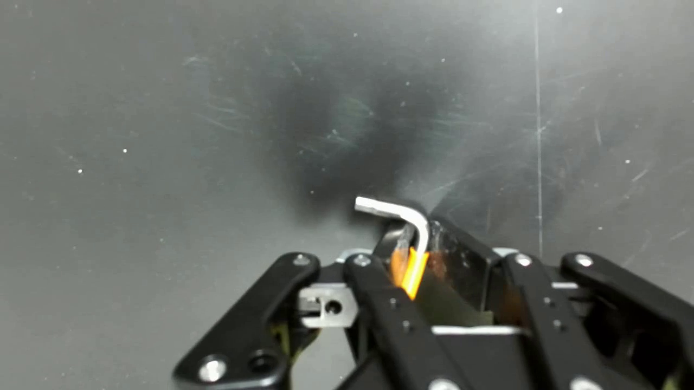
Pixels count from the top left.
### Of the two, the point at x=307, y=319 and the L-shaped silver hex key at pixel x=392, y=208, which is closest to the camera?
point at x=307, y=319

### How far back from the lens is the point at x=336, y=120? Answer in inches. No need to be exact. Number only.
6

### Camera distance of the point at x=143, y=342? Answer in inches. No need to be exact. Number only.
8

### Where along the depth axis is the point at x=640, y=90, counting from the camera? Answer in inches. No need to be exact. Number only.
6

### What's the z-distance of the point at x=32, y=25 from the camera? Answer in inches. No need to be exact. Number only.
6

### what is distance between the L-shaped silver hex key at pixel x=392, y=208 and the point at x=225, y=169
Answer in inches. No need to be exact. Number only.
3

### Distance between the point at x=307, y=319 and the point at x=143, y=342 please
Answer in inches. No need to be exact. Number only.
5

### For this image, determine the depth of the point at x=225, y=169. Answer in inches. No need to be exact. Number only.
6

